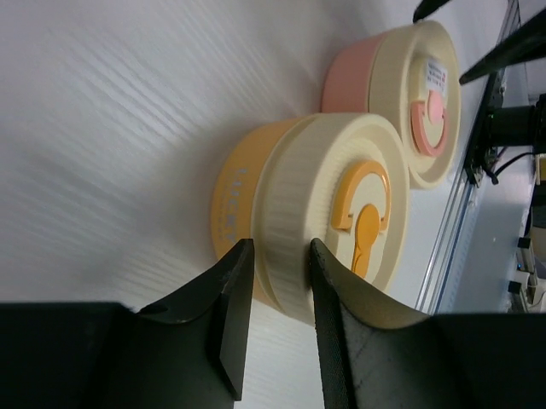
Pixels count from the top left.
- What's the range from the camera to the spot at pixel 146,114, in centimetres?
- Looks like 15.2 centimetres.
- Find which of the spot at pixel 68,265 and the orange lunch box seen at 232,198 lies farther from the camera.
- The orange lunch box seen at 232,198 lies farther out.
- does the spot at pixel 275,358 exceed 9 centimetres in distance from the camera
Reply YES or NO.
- YES
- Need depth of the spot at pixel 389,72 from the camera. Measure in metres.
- Roughly 0.202 metres.
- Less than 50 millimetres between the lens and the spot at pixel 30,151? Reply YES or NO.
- NO
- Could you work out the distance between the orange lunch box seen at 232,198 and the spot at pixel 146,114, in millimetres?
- Around 55 millimetres.
